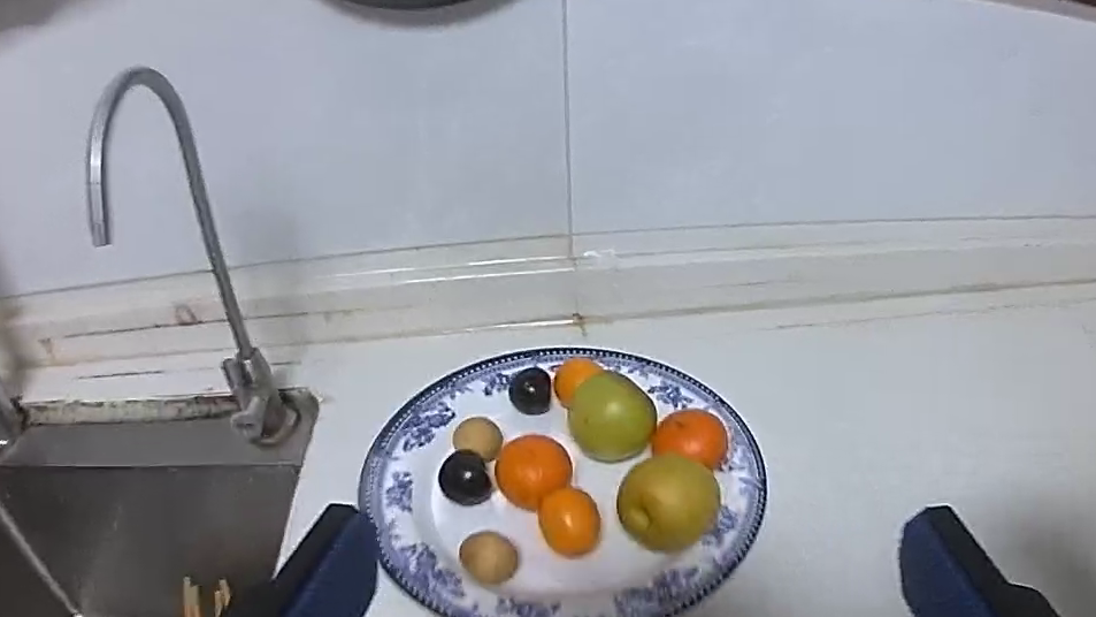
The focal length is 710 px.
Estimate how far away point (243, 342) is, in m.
0.40
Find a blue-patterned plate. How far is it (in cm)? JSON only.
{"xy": [623, 589], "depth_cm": 31.8}
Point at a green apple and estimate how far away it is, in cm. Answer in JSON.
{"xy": [668, 501], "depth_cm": 32.5}
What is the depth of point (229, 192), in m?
0.44
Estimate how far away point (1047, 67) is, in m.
0.48
